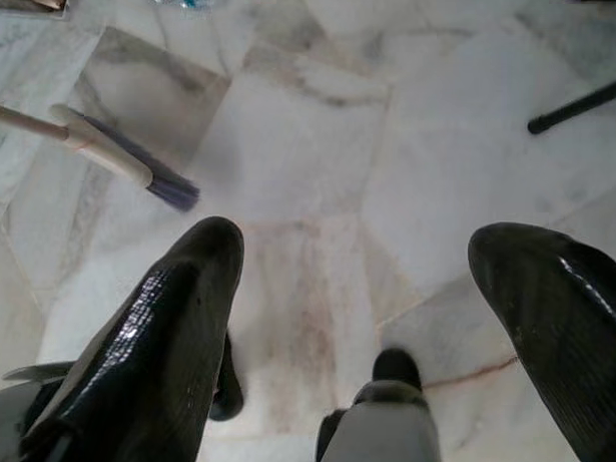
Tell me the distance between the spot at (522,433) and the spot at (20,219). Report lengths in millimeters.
About 932 millimetres.
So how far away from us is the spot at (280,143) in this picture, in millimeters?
About 690 millimetres.
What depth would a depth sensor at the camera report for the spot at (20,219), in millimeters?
About 773 millimetres.
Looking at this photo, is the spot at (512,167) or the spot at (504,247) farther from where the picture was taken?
The spot at (512,167).
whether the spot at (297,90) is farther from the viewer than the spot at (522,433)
Yep.
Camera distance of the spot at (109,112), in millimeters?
About 776 millimetres.
